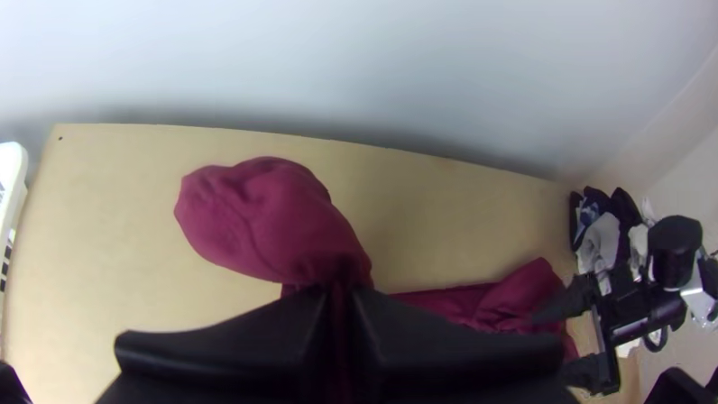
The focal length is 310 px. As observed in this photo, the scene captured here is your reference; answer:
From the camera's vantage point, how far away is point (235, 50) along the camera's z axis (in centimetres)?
38.1

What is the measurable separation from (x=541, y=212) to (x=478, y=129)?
0.733ft

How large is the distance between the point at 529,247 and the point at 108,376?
24.77 inches

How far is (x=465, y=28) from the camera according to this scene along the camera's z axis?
406mm

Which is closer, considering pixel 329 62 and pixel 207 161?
pixel 207 161

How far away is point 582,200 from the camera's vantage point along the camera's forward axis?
24.81 inches

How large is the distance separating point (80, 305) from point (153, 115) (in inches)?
13.86

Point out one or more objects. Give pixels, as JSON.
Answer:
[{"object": "t-shirt", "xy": [272, 217]}, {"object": "white basket", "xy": [13, 186]}]

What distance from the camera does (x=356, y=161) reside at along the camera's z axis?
1.416 feet

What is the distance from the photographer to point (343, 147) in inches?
17.17

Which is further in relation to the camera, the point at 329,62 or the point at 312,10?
the point at 329,62

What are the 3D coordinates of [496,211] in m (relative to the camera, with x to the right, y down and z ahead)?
(0.242, 0.015, 0.510)

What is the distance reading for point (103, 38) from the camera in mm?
285

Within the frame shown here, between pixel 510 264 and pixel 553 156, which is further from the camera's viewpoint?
pixel 553 156

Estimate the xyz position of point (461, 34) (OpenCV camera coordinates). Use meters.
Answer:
(0.163, -0.260, 0.417)

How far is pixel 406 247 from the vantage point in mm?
389

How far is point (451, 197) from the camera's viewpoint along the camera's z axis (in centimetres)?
47.6

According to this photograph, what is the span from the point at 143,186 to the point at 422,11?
1.398 feet
